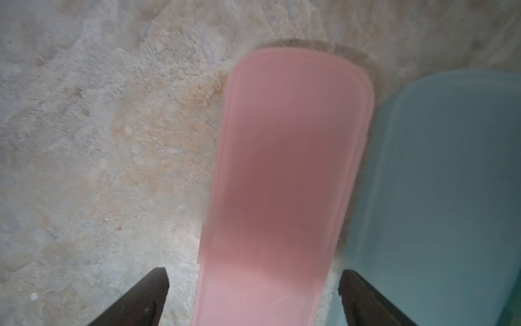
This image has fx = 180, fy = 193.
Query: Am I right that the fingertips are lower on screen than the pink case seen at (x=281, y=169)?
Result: Yes.
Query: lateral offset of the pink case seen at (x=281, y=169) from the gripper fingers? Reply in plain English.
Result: 1.7 cm right, approximately.
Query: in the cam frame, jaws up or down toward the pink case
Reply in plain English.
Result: Head up to aim at the pink case.
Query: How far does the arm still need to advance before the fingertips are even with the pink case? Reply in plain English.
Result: 3.9 cm forward.
